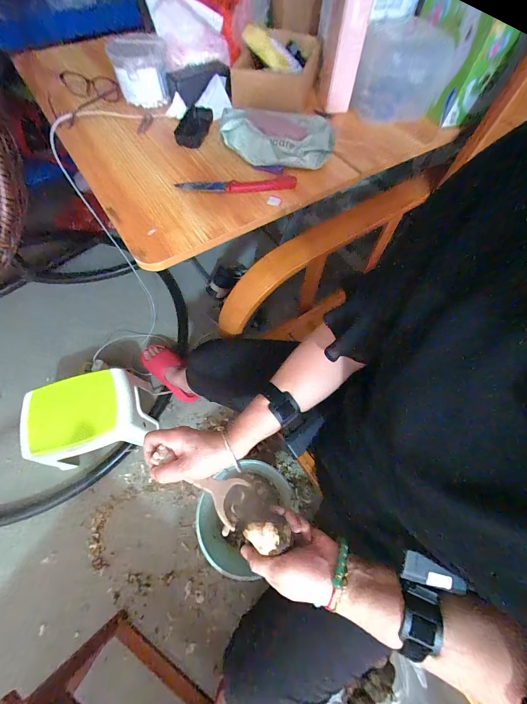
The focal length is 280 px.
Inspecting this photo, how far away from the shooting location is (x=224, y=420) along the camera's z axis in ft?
3.21

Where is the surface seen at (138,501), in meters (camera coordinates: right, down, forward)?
(-0.381, 0.456, 0.849)

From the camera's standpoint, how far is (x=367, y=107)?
59.8 cm

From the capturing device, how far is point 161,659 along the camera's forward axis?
68.1 cm

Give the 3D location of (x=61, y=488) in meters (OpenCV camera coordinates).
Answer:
(-0.621, 0.421, 0.857)

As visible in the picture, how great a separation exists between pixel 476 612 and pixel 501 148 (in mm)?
419

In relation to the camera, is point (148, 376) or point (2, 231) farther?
point (148, 376)

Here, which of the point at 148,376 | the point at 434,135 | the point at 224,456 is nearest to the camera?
the point at 224,456

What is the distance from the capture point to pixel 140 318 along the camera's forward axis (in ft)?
3.61

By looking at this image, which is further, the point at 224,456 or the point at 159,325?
the point at 159,325

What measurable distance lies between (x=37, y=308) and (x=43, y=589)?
99.7cm

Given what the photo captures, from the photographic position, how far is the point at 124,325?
111.3 centimetres

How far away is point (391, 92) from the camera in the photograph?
22.83 inches

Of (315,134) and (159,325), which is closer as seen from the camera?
(315,134)

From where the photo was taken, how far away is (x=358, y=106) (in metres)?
0.59

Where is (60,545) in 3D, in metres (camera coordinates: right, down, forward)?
(-0.573, 0.547, 0.786)

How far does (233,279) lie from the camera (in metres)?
1.02

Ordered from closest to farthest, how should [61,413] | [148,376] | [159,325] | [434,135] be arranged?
[434,135] < [61,413] < [148,376] < [159,325]

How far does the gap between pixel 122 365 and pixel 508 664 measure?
1.10m

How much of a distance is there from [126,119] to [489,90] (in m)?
0.72

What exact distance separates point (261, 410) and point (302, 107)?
818mm

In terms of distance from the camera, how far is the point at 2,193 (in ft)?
1.59

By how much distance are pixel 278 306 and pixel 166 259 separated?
371mm
